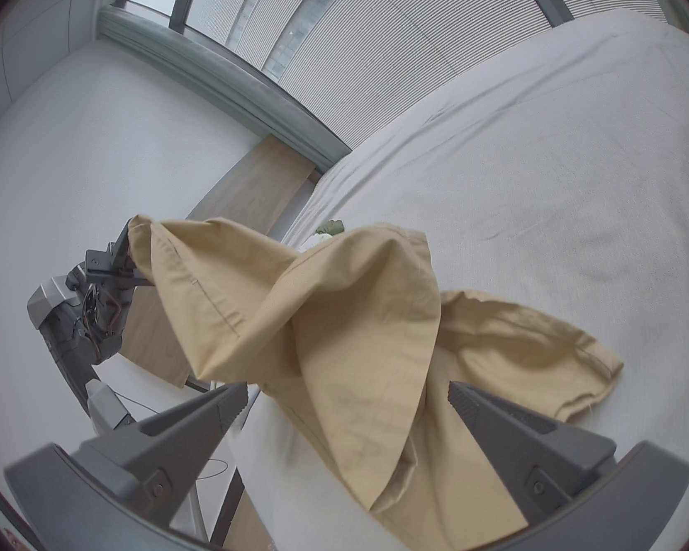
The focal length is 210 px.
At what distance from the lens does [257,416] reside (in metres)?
0.364

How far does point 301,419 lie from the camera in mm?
273

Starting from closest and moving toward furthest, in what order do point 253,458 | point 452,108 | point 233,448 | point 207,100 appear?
point 253,458, point 233,448, point 452,108, point 207,100

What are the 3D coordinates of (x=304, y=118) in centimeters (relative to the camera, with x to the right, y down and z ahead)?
(-23.8, -92.9, 109.4)

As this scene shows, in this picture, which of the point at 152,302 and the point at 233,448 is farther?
the point at 152,302

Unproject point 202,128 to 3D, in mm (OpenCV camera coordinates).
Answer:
(-893, -923, 1037)

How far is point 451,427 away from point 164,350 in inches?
42.50

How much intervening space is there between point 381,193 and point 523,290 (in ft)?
1.310

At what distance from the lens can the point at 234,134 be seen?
1.170m

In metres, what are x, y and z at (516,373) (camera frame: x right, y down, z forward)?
(0.122, 0.070, 0.118)

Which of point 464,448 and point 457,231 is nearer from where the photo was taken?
point 464,448

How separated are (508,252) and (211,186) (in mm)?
1338

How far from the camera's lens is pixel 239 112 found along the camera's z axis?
3.684ft

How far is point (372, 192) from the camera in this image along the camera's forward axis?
53.3 centimetres

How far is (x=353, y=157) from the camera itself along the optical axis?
1.040 meters

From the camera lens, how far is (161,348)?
73.1cm

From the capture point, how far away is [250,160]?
3.714ft

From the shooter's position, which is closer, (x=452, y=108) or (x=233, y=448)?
(x=233, y=448)

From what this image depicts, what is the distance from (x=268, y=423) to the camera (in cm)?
32.4

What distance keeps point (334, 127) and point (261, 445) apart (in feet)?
4.951

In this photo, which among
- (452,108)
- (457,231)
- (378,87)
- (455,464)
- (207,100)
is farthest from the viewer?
(207,100)

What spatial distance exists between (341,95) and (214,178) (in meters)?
0.864

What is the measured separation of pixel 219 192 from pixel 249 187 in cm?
17.3
